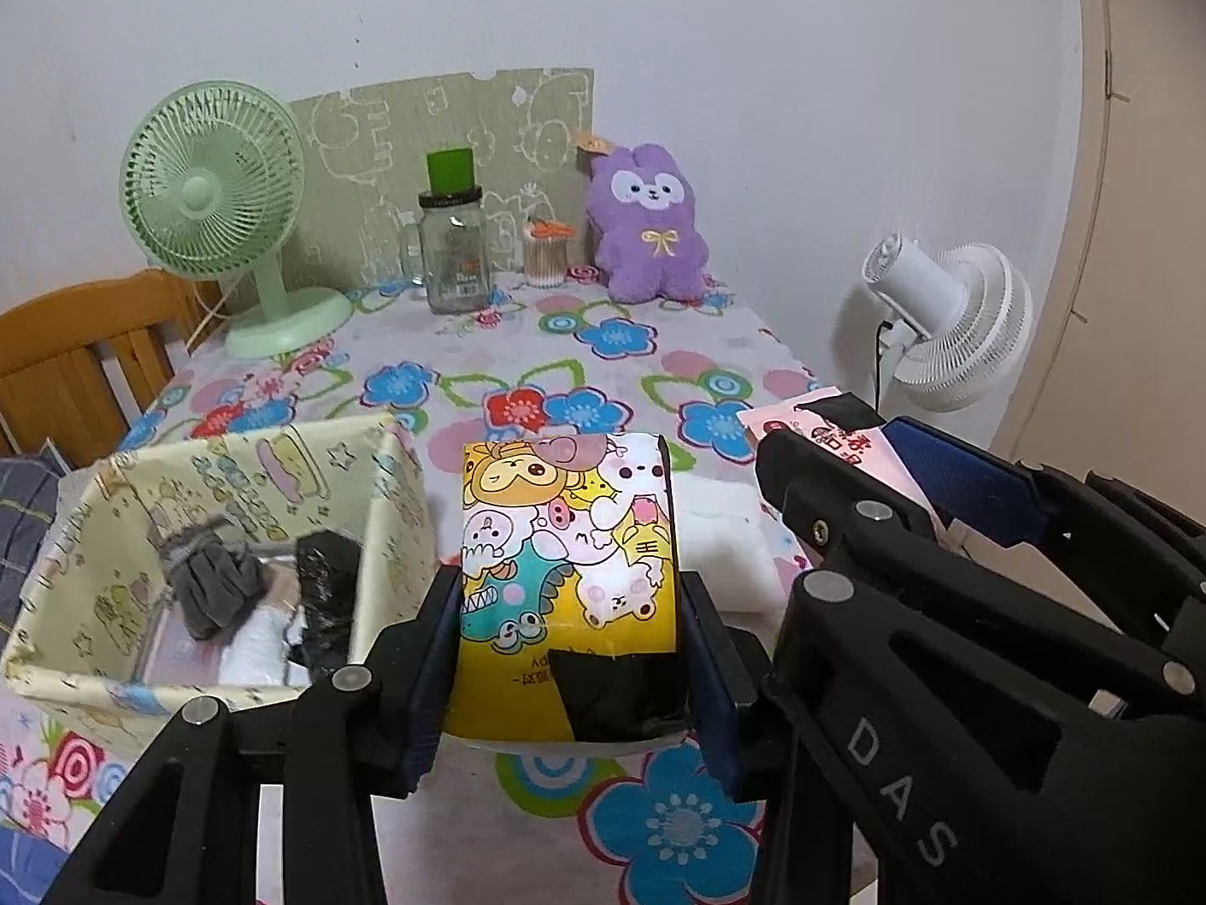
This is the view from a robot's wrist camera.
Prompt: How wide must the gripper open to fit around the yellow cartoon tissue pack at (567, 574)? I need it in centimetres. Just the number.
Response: 4.5

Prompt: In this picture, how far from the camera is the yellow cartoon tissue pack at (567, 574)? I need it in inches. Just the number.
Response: 4.1

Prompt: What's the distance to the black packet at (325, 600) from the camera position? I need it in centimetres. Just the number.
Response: 22.6

